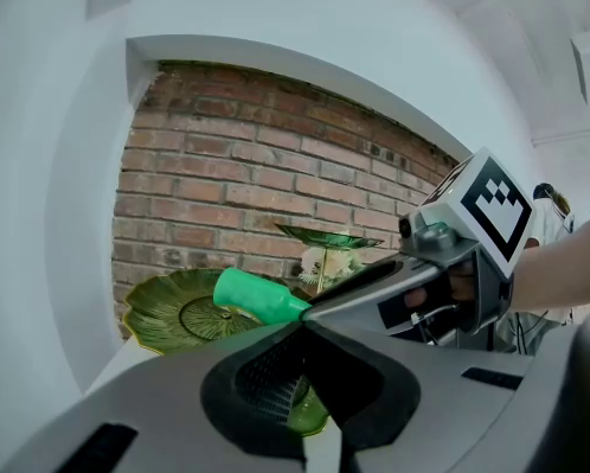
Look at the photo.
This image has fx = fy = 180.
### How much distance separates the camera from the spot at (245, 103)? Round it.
~0.42 m

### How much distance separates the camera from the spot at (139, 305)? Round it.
~0.13 m

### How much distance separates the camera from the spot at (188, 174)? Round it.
~0.40 m

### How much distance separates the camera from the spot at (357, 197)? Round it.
~0.53 m

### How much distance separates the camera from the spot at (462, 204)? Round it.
~0.08 m

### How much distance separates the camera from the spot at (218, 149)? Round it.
~0.41 m

